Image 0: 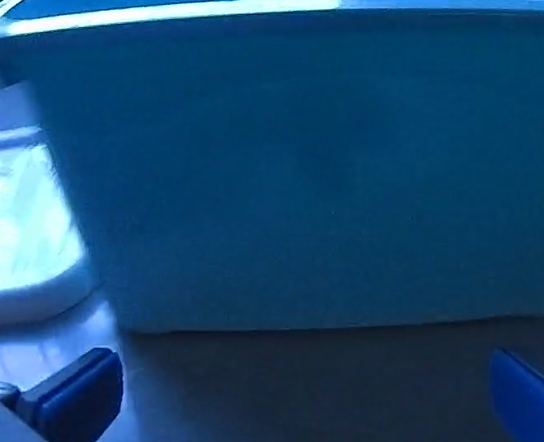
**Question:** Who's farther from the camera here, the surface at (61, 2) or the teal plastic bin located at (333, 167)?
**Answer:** surface at (61, 2)

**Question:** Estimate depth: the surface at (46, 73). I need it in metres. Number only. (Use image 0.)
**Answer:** 0.216

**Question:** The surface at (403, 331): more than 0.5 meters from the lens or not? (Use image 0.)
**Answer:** no

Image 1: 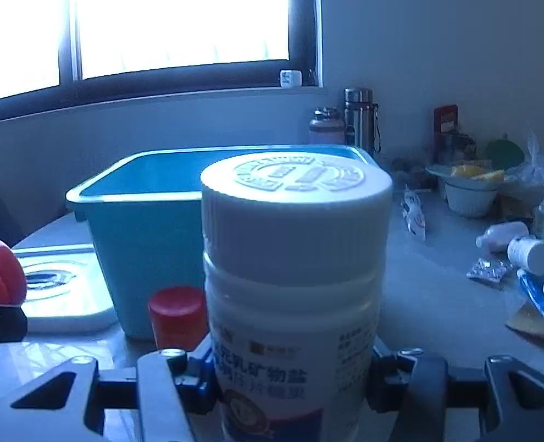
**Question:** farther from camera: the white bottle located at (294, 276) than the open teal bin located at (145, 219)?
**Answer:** no

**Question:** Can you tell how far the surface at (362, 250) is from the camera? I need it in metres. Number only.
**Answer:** 0.077

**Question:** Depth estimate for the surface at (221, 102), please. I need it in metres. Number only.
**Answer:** 0.973

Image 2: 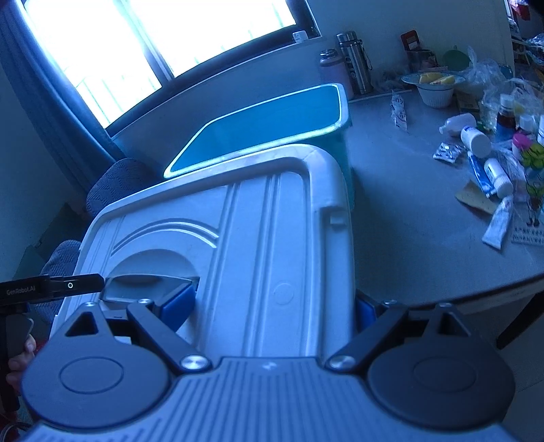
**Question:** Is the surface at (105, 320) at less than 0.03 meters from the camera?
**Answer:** no

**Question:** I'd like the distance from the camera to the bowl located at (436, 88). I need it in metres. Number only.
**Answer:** 0.469

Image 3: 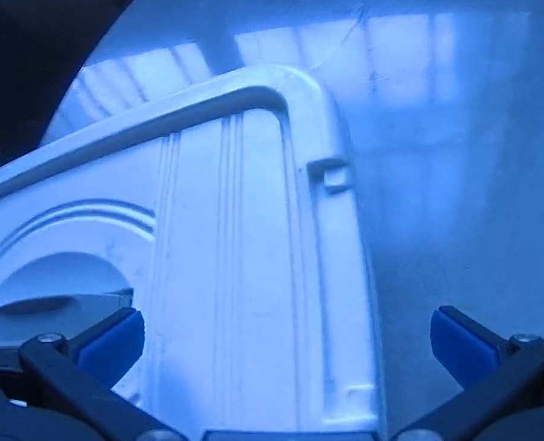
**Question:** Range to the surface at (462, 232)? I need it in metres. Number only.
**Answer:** 0.190

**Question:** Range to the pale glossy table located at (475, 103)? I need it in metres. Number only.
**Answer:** 0.223

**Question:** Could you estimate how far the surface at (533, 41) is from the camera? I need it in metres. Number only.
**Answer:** 0.236

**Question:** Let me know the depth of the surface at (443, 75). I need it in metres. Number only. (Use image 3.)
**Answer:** 0.238

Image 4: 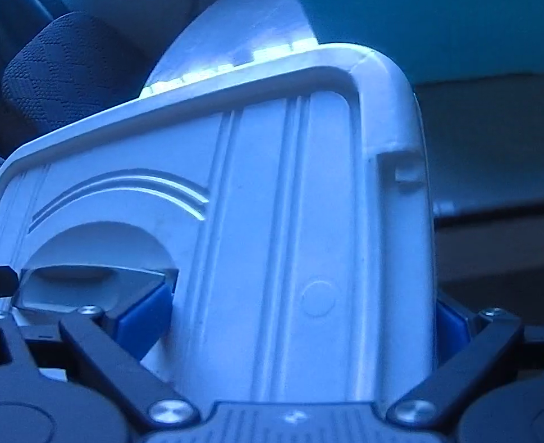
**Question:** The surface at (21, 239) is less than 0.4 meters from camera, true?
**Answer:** yes

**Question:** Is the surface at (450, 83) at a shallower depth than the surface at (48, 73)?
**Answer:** yes

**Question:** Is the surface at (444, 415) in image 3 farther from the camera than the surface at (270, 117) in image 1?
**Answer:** no

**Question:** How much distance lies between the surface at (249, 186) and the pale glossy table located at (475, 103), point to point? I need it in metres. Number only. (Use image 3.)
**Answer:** 0.147

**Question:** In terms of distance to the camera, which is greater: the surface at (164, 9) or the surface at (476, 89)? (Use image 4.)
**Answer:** surface at (164, 9)

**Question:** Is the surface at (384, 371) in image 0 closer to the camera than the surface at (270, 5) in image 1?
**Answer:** yes

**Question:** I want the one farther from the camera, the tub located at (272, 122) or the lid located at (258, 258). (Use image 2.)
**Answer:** tub

